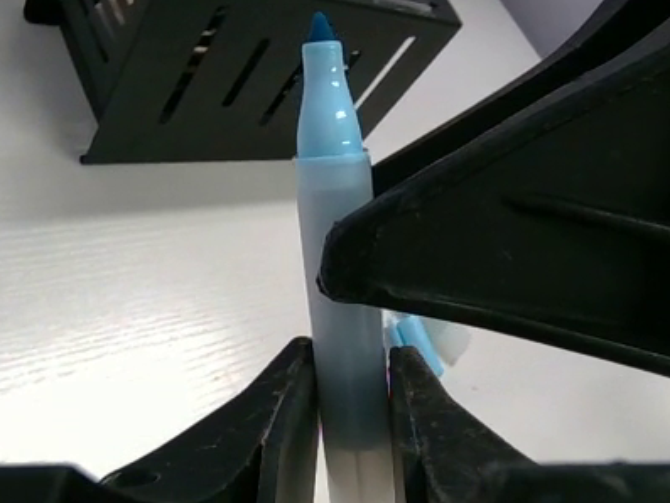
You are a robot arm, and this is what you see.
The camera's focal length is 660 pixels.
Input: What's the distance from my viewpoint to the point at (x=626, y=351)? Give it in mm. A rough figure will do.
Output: 113 millimetres
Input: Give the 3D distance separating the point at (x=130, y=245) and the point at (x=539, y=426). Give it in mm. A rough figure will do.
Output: 280 millimetres
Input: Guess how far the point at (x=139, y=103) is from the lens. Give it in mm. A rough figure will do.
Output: 327 millimetres
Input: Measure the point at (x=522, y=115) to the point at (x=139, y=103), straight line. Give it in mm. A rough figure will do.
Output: 252 millimetres
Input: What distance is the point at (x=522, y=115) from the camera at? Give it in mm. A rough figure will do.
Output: 115 millimetres
